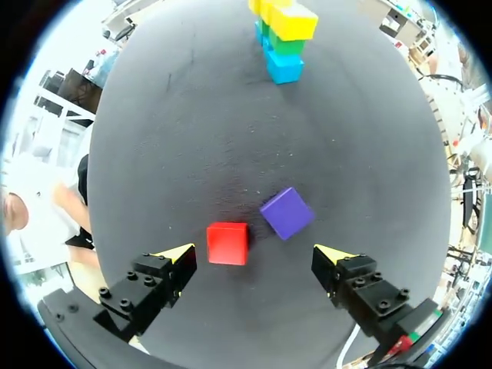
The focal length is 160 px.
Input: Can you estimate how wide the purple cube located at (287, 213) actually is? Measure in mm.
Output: 31 mm.
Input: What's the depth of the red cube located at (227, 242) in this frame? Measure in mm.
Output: 121 mm.
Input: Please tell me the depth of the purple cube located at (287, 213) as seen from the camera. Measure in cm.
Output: 11.9 cm.
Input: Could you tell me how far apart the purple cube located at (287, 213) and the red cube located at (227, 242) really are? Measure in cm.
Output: 5.2 cm.
